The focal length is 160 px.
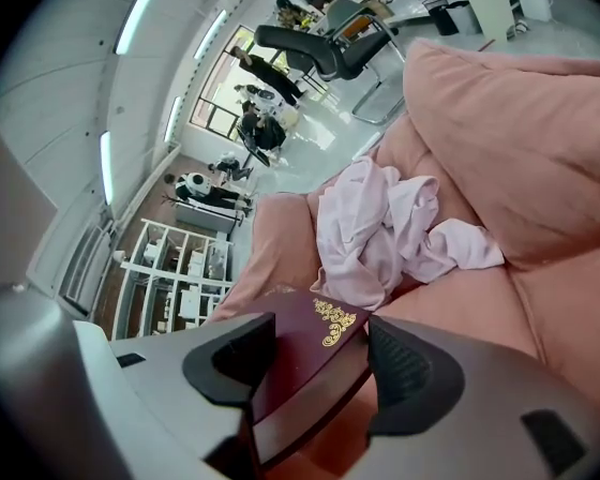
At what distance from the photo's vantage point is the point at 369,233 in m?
0.283

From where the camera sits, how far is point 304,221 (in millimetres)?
464

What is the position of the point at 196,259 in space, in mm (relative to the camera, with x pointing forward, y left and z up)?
(3059, 2109, -403)

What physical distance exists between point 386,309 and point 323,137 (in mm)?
1910

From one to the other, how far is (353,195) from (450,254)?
0.702 ft

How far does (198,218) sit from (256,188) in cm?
188.5

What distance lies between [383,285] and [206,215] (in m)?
4.598

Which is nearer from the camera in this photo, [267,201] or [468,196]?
[468,196]

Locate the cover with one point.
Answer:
(305,356)

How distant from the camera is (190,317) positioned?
93.31 inches

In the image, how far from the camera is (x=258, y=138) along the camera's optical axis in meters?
2.475

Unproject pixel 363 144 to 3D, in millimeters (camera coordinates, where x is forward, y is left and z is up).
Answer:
(1082, -481, 753)

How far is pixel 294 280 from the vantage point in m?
0.371

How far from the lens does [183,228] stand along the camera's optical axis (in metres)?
3.867

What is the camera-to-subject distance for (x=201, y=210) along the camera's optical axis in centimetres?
383.7

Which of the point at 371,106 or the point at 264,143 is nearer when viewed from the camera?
the point at 371,106

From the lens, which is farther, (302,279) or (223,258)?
(223,258)

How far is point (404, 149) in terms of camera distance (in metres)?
0.282
